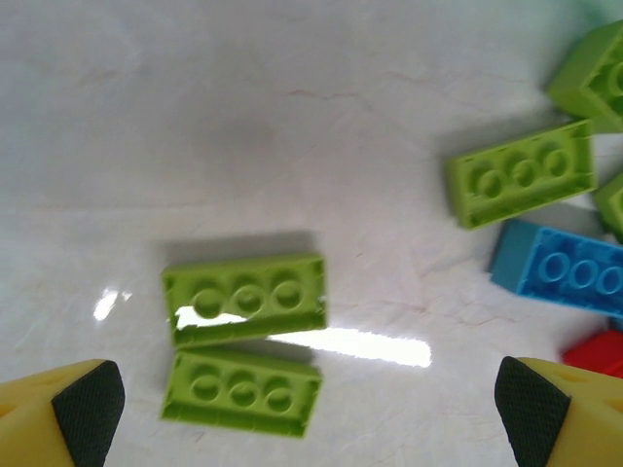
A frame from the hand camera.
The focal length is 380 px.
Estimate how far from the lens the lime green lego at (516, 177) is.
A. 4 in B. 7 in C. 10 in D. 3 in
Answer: B
